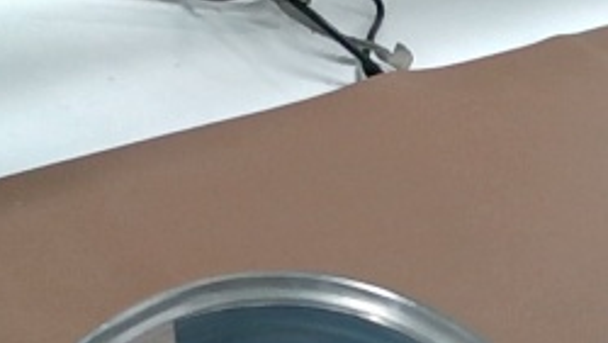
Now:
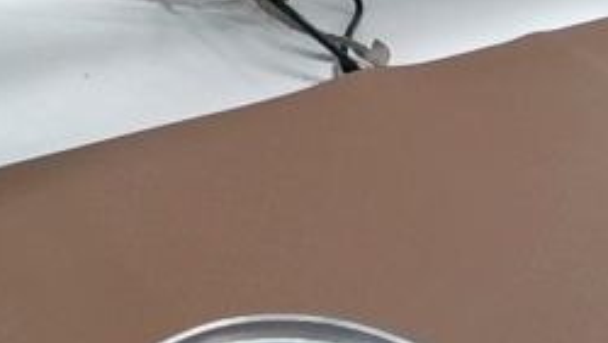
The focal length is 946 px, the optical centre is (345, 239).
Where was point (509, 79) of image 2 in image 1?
[531, 82]
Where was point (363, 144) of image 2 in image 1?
[387, 148]
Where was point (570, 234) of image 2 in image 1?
[595, 238]
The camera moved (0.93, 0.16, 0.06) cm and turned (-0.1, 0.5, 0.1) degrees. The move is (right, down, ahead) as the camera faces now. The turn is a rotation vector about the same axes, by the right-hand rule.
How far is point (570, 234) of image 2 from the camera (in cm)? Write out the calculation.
Same point in image 1: (595, 238)
Lens distortion: small
With the camera's turn undone = (595, 238) rotated by (0.1, -0.5, -0.1) degrees = (586, 236)
Shift in x = 586 - 570 = 16 px
Pixels from centre = 586 - 345 = 241 px
Depth = (focal length * move right - pixels from centre * move ahead) / shift = (946 * 0.93 - 241 * 0.06) / 16 = (879.78 - 14.46) / 16 = 865.32 / 16 = 54.1 cm
